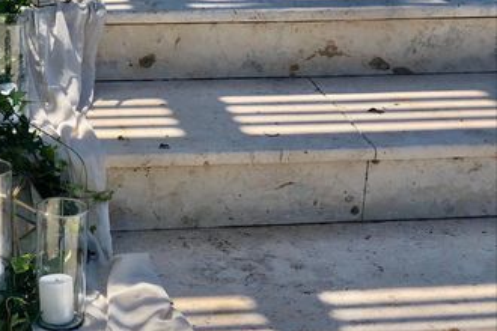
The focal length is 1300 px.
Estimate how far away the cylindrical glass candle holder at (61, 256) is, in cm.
258.8
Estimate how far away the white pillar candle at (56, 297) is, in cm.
257.2
